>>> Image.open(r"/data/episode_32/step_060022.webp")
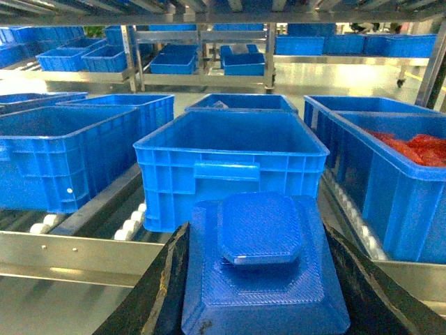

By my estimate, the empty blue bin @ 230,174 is 44 cm from the camera.
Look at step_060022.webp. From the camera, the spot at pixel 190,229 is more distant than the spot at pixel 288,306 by 2 cm.
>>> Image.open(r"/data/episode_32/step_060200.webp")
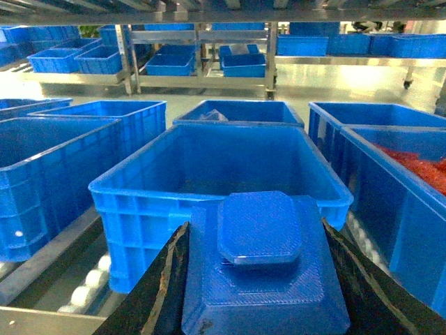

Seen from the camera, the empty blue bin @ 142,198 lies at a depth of 34 cm.
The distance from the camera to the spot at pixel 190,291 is 7 cm.
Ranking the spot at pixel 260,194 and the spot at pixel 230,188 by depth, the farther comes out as the spot at pixel 230,188.
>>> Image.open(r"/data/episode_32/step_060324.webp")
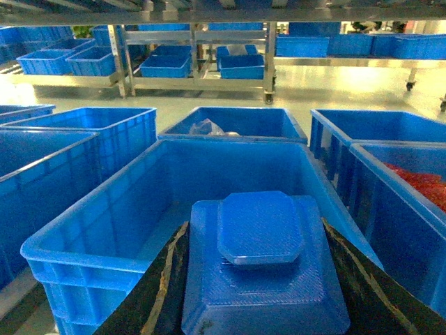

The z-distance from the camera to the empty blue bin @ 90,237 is 35 cm.
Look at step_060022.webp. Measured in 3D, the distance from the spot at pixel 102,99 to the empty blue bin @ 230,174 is 106 cm.
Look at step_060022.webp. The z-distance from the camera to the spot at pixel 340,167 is 73 cm.
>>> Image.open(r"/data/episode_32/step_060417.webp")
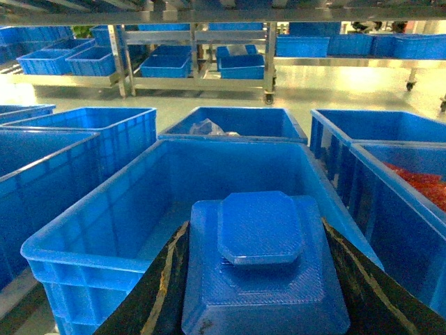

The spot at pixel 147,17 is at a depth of 94 cm.
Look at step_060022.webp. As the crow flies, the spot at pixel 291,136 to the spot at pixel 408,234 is 43 cm.
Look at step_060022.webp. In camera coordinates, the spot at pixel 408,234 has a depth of 42 cm.
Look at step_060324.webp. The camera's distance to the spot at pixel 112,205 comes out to 40 cm.
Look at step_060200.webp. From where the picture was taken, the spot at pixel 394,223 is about 44 cm away.
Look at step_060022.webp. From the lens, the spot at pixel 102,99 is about 127 cm away.
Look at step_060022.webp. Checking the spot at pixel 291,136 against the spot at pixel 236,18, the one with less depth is the spot at pixel 291,136.
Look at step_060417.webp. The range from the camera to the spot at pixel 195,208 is 9 cm.
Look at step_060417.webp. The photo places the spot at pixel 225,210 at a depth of 8 cm.
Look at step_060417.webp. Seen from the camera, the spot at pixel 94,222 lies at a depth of 36 cm.
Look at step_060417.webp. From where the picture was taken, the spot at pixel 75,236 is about 32 cm away.
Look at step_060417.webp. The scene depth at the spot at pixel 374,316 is 6 cm.
